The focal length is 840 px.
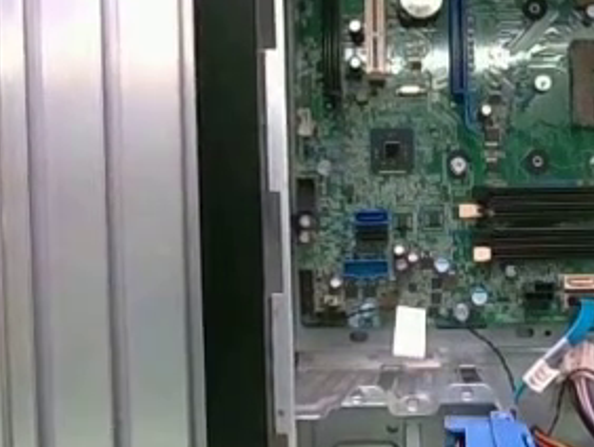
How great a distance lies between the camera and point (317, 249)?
1.364 ft

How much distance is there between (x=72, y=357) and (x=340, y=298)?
0.146 m

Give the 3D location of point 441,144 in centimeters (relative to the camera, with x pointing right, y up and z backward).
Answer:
(7.1, 3.9, -41.0)

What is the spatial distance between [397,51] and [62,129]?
17.8 cm

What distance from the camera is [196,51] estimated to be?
0.268 m

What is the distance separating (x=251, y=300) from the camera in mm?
262

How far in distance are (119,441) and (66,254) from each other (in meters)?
0.101

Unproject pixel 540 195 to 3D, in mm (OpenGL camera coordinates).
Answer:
(118, 14, -397)

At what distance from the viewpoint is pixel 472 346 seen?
404mm

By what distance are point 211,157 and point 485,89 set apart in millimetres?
191

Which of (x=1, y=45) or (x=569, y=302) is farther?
(x=1, y=45)

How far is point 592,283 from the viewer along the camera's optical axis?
0.386 metres

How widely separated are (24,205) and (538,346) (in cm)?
27.4

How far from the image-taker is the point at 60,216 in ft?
1.505

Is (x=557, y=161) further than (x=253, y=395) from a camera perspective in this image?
Yes

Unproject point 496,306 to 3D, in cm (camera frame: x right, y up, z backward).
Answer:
(9.8, -4.1, -40.1)

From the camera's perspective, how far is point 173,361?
1.458 feet

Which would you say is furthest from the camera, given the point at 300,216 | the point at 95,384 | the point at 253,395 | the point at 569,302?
the point at 95,384

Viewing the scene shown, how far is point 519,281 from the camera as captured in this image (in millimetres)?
398

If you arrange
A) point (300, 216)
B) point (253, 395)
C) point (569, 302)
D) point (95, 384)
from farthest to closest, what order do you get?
point (95, 384)
point (300, 216)
point (569, 302)
point (253, 395)

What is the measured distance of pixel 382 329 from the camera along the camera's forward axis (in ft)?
1.349

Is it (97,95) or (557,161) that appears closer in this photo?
(557,161)

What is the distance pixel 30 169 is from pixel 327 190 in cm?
15.8
